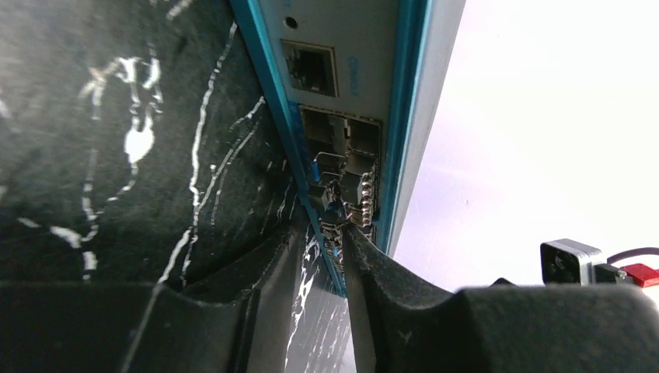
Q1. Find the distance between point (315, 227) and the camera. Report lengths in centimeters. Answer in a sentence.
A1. The distance from the camera to point (315, 227) is 18.1 cm.

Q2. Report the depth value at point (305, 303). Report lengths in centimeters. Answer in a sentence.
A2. The z-distance from the camera to point (305, 303) is 22.3 cm.

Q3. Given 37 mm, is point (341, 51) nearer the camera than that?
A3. nope

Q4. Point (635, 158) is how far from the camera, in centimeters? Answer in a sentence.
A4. In this image, the depth of point (635, 158) is roughly 64.2 cm.

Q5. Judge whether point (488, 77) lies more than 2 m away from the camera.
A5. nope

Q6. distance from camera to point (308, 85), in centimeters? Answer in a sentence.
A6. The range from the camera to point (308, 85) is 9.0 cm.

